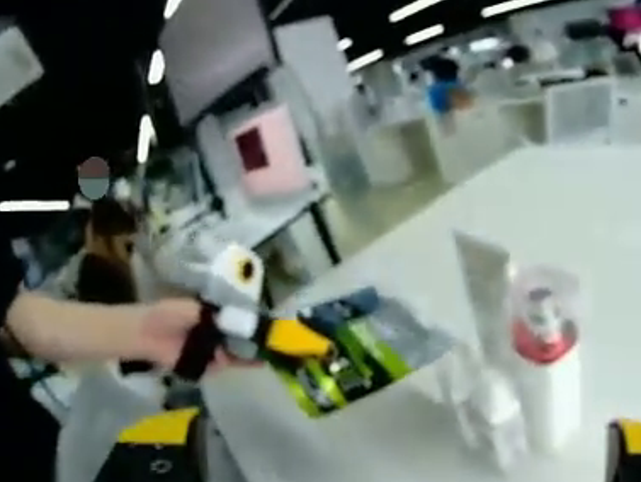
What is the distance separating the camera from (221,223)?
103.0 centimetres

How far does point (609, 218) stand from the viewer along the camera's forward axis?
1.552ft

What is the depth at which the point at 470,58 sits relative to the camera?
4.386 metres

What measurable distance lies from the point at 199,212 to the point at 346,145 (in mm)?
3137

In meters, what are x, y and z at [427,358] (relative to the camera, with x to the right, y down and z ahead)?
(0.086, 0.097, 0.277)

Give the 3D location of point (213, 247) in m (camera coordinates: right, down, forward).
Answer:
(-0.114, 0.006, 0.370)

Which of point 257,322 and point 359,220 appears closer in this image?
point 257,322

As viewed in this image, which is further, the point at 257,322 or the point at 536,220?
the point at 536,220

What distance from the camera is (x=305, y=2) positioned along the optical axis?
4.034m

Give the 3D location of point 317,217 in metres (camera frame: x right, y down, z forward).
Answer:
(-0.010, -0.066, 1.014)

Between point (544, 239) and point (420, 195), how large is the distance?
288.3 cm

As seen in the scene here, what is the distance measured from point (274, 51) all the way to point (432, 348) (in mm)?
574

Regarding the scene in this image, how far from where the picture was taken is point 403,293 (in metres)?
0.560

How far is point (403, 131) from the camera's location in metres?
3.536

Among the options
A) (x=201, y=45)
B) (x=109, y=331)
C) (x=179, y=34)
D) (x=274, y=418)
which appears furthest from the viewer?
(x=179, y=34)

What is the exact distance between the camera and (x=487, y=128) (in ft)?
8.045

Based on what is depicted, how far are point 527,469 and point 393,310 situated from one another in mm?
190

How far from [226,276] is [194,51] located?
75.7 cm

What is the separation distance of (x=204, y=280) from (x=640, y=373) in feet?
1.450

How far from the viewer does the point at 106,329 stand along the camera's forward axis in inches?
13.00

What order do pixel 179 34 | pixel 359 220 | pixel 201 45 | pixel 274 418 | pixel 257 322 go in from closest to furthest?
pixel 257 322 → pixel 274 418 → pixel 201 45 → pixel 179 34 → pixel 359 220

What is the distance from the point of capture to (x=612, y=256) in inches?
15.34

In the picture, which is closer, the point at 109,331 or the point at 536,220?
the point at 109,331
